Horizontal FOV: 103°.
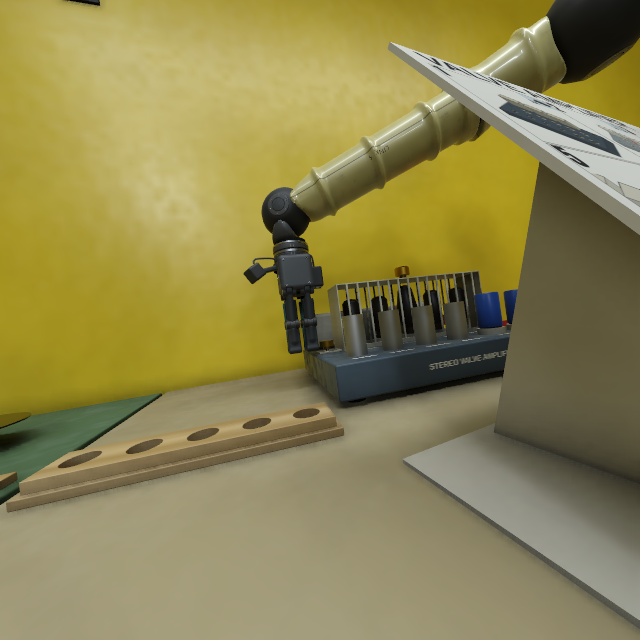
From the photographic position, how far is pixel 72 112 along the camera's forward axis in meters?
0.56

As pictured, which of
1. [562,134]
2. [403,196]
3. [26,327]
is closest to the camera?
[562,134]

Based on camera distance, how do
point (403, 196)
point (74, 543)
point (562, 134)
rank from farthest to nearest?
point (403, 196) > point (74, 543) > point (562, 134)

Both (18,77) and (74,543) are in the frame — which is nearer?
(74,543)

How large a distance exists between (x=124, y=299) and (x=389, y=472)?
649 millimetres

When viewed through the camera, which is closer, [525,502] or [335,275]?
[525,502]

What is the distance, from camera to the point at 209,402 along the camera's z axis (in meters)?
0.43

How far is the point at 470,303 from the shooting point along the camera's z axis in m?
0.53

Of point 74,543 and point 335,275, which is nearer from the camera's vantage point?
point 74,543

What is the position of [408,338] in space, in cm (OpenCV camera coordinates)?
(16.2, 3.4, 46.2)

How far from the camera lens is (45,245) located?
1.770 ft

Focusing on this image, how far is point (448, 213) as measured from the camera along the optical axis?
31.85 inches

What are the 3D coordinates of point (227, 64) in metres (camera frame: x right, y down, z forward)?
(-0.241, -0.664, 0.656)

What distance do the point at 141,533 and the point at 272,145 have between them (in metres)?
0.79

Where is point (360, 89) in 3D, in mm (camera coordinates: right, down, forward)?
(121, -686, 751)

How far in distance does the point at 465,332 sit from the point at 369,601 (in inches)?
14.82

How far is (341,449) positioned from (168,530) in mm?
126

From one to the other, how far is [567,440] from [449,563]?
11.6 cm

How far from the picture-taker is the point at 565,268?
0.490 ft

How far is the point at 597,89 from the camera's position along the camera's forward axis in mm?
1027

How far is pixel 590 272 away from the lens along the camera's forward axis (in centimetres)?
14.0

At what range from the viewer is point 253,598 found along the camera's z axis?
4.04 inches

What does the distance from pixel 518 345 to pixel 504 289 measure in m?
0.84
